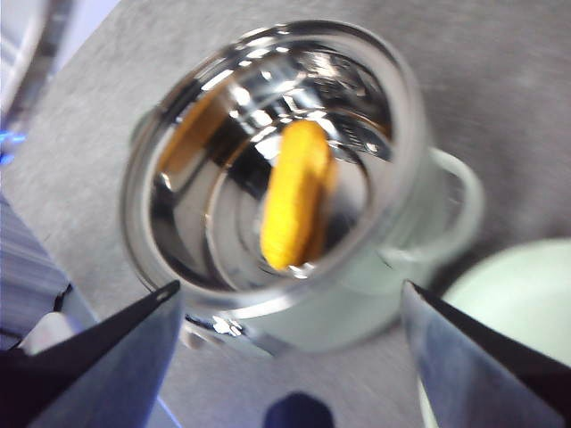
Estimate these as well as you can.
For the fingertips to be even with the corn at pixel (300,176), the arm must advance 20 centimetres.
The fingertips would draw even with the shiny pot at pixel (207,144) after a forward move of 26 centimetres.
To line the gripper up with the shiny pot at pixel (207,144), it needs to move 8 centimetres to the left.
